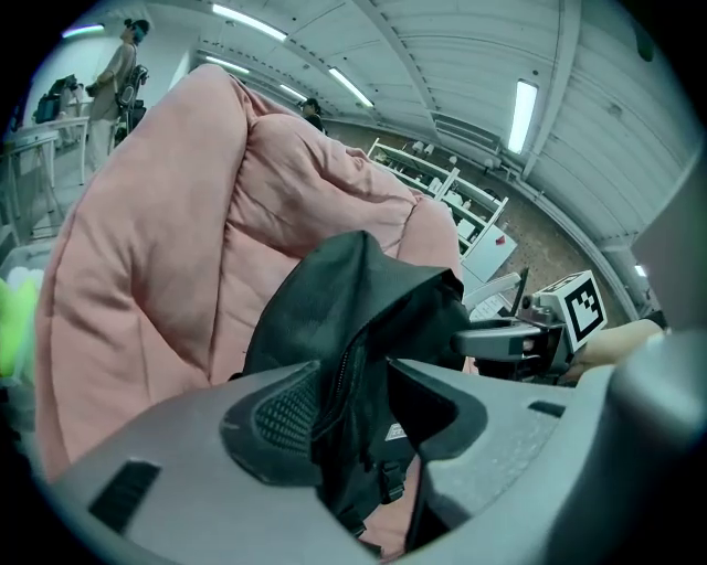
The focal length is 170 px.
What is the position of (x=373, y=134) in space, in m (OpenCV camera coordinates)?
(0.477, -3.768, 3.405)

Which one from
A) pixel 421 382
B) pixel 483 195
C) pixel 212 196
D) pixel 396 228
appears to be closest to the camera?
pixel 421 382

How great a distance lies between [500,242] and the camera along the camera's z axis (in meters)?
2.180

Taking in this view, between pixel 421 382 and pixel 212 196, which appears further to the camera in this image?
pixel 212 196

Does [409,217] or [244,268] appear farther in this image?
[409,217]

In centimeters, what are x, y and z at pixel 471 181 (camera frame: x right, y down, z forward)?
(221.8, -192.9, 253.0)

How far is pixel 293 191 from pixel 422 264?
1.030ft

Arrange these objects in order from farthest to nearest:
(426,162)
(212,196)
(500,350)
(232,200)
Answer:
(426,162) → (232,200) → (212,196) → (500,350)

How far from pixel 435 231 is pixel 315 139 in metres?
0.336

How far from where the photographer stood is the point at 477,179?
246.1cm

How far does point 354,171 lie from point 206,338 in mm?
348

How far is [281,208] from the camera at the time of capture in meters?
0.225

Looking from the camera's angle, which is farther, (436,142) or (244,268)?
(436,142)

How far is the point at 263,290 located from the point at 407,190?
1.242 ft

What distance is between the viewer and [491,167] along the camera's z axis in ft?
7.069

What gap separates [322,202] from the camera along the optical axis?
24.8 centimetres

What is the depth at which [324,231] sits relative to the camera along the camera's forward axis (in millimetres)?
274

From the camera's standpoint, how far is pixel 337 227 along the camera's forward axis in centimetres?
28.2

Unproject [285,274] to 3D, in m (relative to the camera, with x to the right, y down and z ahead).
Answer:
(-0.118, -0.013, 0.270)

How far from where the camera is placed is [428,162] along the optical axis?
103.46 inches

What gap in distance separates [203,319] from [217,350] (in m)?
0.057

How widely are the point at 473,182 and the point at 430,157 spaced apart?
3.305 feet

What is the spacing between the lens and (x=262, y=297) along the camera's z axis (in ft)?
0.801
